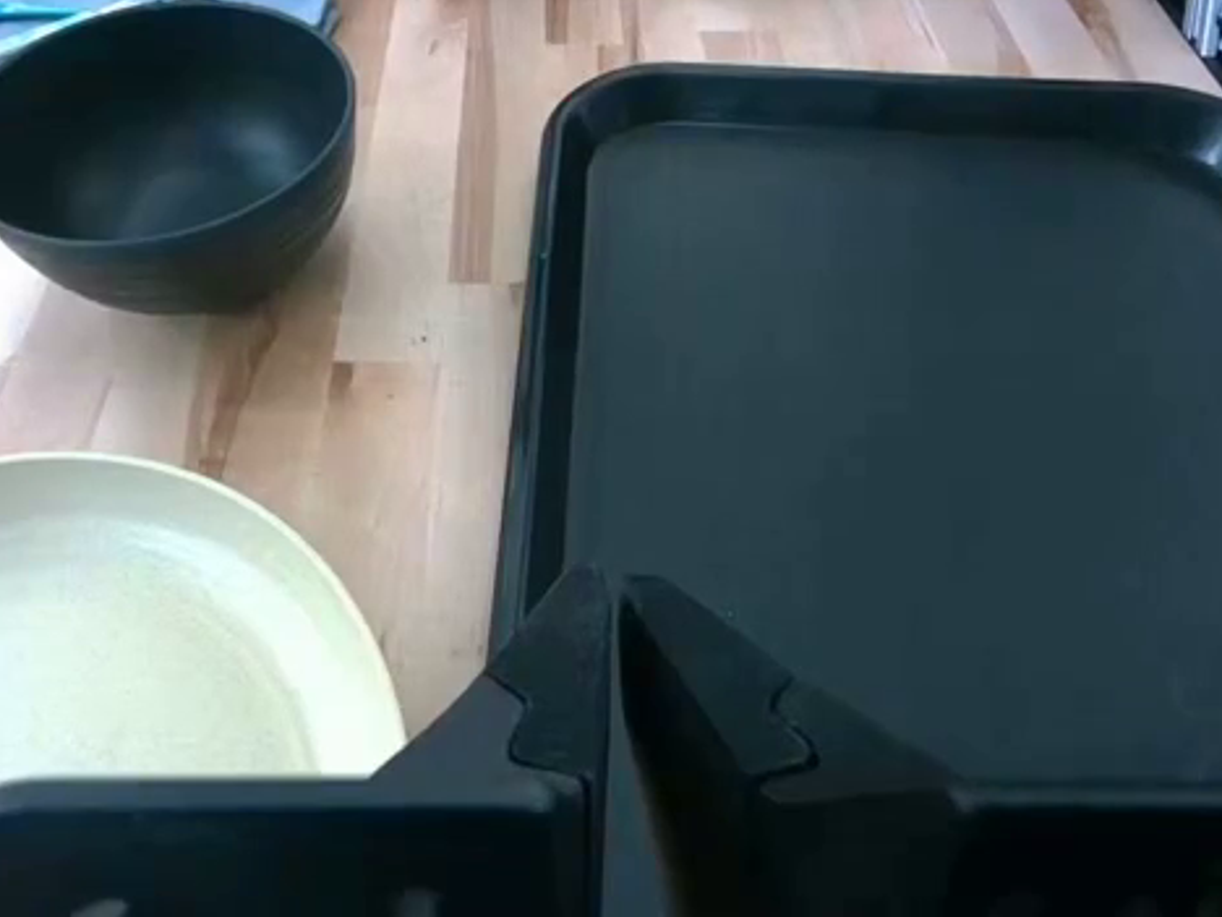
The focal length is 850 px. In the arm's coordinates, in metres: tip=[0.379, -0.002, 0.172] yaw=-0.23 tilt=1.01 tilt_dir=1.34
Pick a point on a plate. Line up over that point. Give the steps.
Plate: pixel (50, 615)
Where the gripper would land: (575, 890)
Gap right in the image ~ -0.175 m
Gap up in the image ~ 0.079 m
Image right, in the arm's axes = (cos(yaw), sin(yaw)) = (cos(-0.23), sin(-0.23)) = (0.974, -0.228)
Image up, in the arm's axes = (-sin(yaw), cos(yaw)) = (0.228, 0.974)
Move = gap right * image right + gap up * image up = -0.175 * (0.974, -0.228) + 0.079 * (0.228, 0.974) = (-0.152, 0.117) m
Target = tip + move = (0.379, -0.002) + (-0.152, 0.117) = (0.227, 0.115) m
Distance to move = sqrt((-0.152)**2 + 0.117**2) = 0.192 m
Lined up already (within 0.02 m)? 0.192 >= 0.02, so no
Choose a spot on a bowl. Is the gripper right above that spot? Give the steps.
Bowl: pixel (150, 150)
Where the gripper would land: (575, 890)
Gap right in the image ~ -0.191 m
Gap up in the image ~ 0.301 m
Image right, in the arm's axes = (cos(yaw), sin(yaw)) = (cos(-0.23), sin(-0.23)) = (0.974, -0.228)
Image up, in the arm's axes = (-sin(yaw), cos(yaw)) = (0.228, 0.974)
Move = gap right * image right + gap up * image up = -0.191 * (0.974, -0.228) + 0.301 * (0.228, 0.974) = (-0.117, 0.337) m
Target = tip + move = (0.379, -0.002) + (-0.117, 0.337) = (0.262, 0.335) m
Distance to move = sqrt((-0.117)**2 + 0.337**2) = 0.357 m
Lined up (within 0.02 m)? 0.357 >= 0.02, so no
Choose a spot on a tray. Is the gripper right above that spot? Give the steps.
Tray: pixel (943, 356)
Where the gripper would land: (575, 890)
Gap right in the image ~ 0.160 m
Gap up in the image ~ 0.200 m
Image right, in the arm's axes = (cos(yaw), sin(yaw)) = (cos(-0.23), sin(-0.23)) = (0.974, -0.228)
Image up, in the arm's axes = (-sin(yaw), cos(yaw)) = (0.228, 0.974)
Move = gap right * image right + gap up * image up = 0.160 * (0.974, -0.228) + 0.200 * (0.228, 0.974) = (0.201, 0.158) m
Target = tip + move = (0.379, -0.002) + (0.201, 0.158) = (0.580, 0.156) m
Distance to move = sqrt(0.201**2 + 0.158**2) = 0.256 m
Lined up (within 0.02 m)? 0.256 >= 0.02, so no
